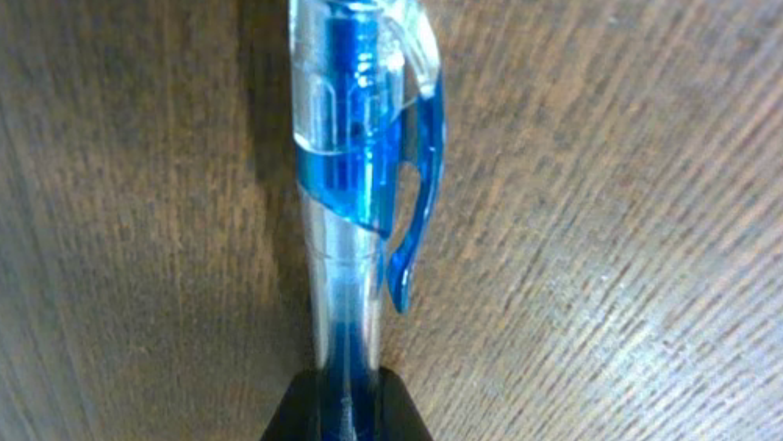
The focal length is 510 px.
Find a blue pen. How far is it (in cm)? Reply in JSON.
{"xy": [360, 28], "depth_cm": 5.2}
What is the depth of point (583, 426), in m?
0.10
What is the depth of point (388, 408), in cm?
7.6
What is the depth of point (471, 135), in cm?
6.2
